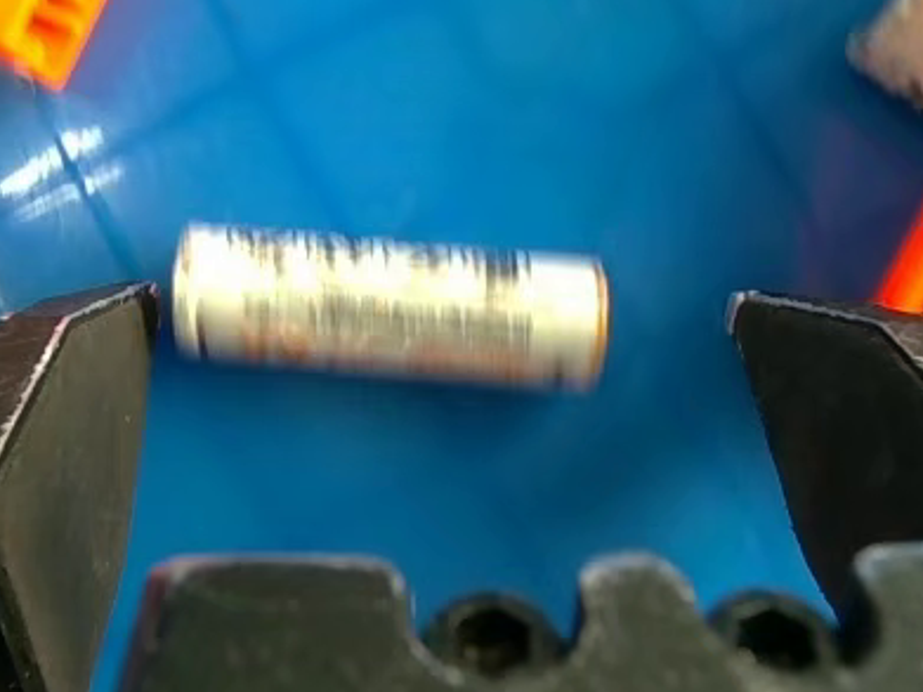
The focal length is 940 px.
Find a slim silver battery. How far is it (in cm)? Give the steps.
Location: (388, 308)
Opposite edges: (172, 290), (607, 326)
Size in pixels = √((607 − 172)² + (326 − 290)²) = 436 px
Actual size ≈ 4.6 cm
Depth = focal length × actual size ÷ size in pixels = 940 × 4.6 ÷ 436 = 9.9 cm
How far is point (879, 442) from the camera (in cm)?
7.8
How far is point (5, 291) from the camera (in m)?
0.11
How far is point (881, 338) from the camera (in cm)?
7.8
